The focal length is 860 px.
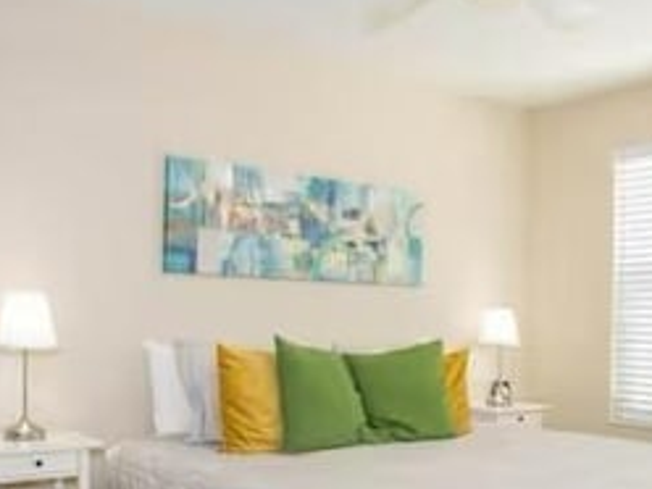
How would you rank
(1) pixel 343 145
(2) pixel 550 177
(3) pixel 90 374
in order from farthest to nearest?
(2) pixel 550 177, (1) pixel 343 145, (3) pixel 90 374

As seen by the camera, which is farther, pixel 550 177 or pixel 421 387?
pixel 550 177

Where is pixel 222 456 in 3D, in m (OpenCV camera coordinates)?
(-0.39, 0.80, 3.15)

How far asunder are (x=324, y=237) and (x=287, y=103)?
68 centimetres

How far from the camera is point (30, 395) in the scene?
3.42 meters

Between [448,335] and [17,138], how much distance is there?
2577 mm

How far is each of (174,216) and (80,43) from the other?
2.67 ft

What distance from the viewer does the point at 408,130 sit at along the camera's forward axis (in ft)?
15.8

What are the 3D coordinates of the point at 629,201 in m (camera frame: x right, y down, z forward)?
(1.68, -0.22, 4.86)

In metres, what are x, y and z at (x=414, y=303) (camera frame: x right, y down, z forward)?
(0.48, 0.34, 4.74)

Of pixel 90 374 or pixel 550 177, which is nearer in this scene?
pixel 90 374

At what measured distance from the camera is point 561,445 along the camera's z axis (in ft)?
11.0

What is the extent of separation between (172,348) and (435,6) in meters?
1.81

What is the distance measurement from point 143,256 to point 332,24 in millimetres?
1327

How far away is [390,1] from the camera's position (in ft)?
10.8

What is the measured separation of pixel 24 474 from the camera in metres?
2.95

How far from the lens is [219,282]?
399 centimetres

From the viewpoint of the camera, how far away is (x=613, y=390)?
15.9 ft

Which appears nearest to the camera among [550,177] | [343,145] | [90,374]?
[90,374]

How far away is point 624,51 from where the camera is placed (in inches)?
168

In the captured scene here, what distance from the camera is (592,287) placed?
5016 mm

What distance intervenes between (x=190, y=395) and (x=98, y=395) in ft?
1.30

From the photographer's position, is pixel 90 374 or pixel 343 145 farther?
pixel 343 145
